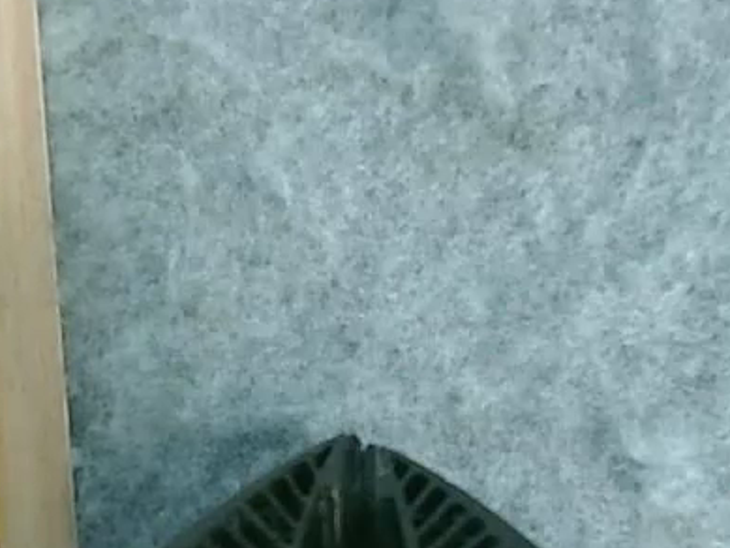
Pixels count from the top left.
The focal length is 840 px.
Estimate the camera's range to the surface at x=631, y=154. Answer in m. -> Approx. 0.150 m.
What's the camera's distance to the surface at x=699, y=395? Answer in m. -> Approx. 0.138 m.
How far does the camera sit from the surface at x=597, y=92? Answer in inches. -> Approx. 6.1 in.
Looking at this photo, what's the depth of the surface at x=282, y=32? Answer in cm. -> Approx. 16.8 cm.
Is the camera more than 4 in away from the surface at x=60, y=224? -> Yes.
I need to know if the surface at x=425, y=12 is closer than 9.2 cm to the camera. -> No.
